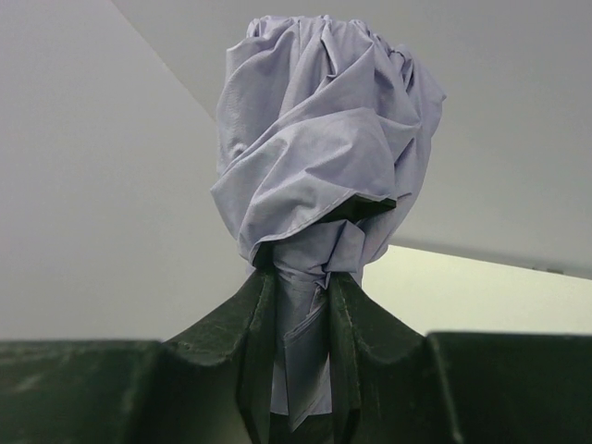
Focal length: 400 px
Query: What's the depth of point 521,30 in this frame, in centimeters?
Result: It's 36.7 centimeters away.
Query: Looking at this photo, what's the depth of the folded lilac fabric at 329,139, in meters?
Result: It's about 0.110 meters away.
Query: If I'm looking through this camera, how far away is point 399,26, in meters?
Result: Its depth is about 0.440 meters.
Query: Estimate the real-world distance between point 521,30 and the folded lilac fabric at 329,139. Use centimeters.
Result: Roughly 36.4 centimeters.
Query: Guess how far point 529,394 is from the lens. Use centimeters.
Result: Approximately 3.0 centimeters.
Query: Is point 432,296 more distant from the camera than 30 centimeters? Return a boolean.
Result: True
